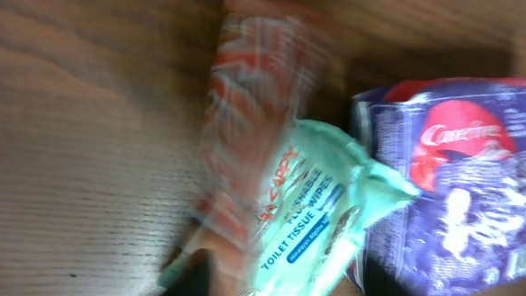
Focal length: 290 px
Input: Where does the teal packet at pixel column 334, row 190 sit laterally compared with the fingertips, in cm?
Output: Right by 2.3 centimeters.
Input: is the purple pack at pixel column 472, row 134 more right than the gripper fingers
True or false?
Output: True.
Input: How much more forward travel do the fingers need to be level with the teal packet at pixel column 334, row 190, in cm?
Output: 4.7 centimeters.
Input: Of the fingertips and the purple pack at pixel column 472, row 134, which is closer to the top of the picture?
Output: The purple pack at pixel column 472, row 134.
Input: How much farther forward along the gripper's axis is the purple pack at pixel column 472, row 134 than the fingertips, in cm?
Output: 5.5 centimeters.
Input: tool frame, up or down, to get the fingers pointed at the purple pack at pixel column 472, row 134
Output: Up.
